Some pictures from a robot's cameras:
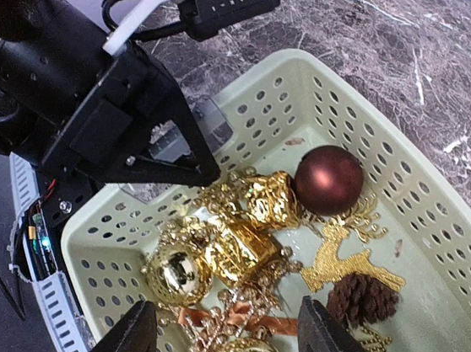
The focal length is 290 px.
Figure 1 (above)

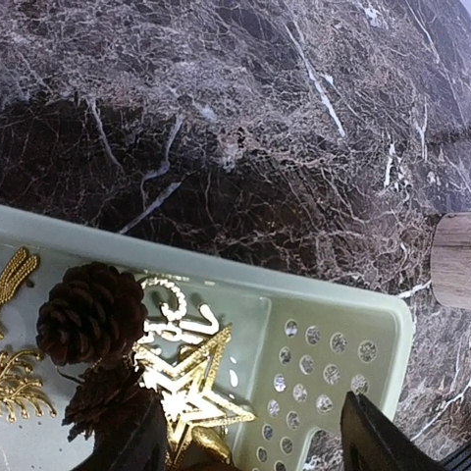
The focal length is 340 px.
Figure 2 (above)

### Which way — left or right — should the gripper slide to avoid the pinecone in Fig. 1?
left

